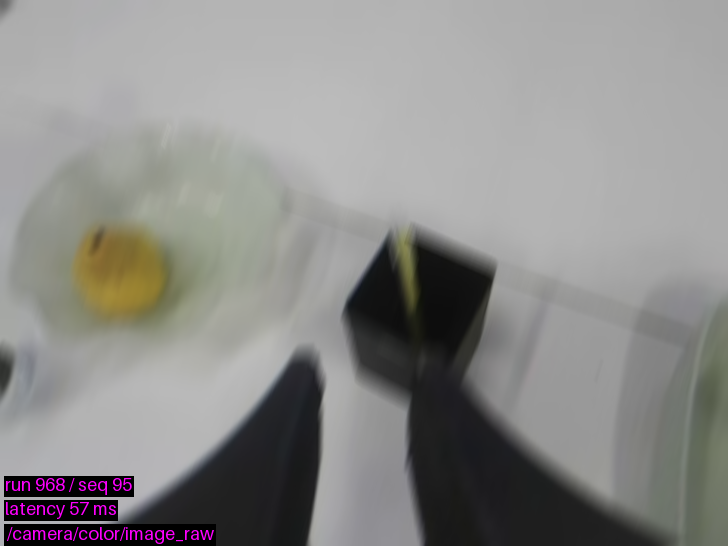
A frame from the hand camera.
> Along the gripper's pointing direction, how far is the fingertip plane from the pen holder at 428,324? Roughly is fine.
27 cm
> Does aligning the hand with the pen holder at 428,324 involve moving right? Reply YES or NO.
YES
